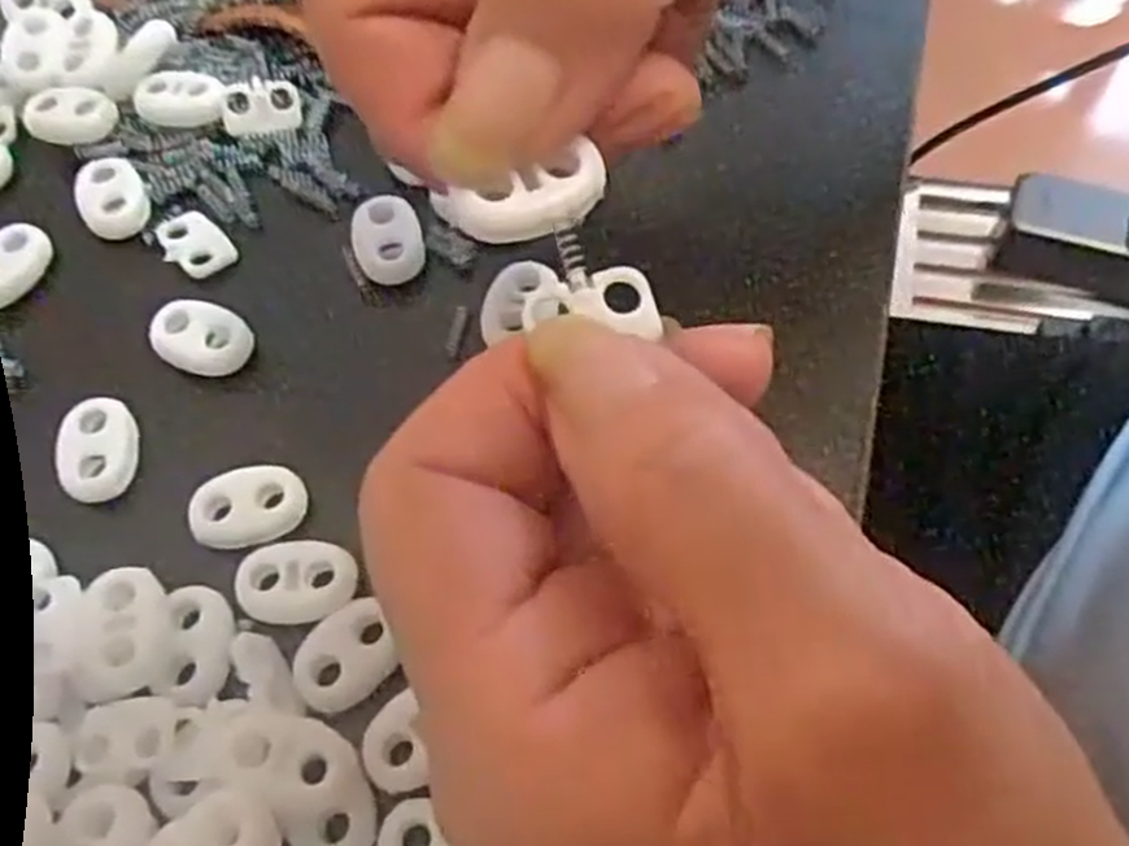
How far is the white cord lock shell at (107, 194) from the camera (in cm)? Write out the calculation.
Edges: (112, 157), (112, 241)
True span ≈ 2.0 cm
Apparent span = 241 − 157 = 84 px
Focal length ≈ 1040 px
Depth = focal length × true span ÷ apparent span = 1040 × 2.0 ÷ 84 = 24.8 cm
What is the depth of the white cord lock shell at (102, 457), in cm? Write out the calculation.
Edges: (97, 397), (97, 503)
True span ≈ 2.2 cm
Apparent span = 503 − 397 = 106 px
Depth = focal length × true span ÷ apparent span = 1040 × 2.2 ÷ 106 = 21.6 cm
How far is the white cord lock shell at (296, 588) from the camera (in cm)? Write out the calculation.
Edges: (234, 580), (358, 580)
True span ≈ 2.3 cm
Apparent span = 358 − 234 = 124 px
Depth = focal length × true span ÷ apparent span = 1040 × 2.3 ÷ 124 = 19.3 cm
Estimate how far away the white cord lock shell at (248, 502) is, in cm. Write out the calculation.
Edges: (188, 521), (308, 493)
True span ≈ 2.4 cm
Apparent span = √((308 − 188)² + (521 − 493)²) = 123 px
Depth = focal length × true span ÷ apparent span = 1040 × 2.4 ÷ 123 = 20.3 cm
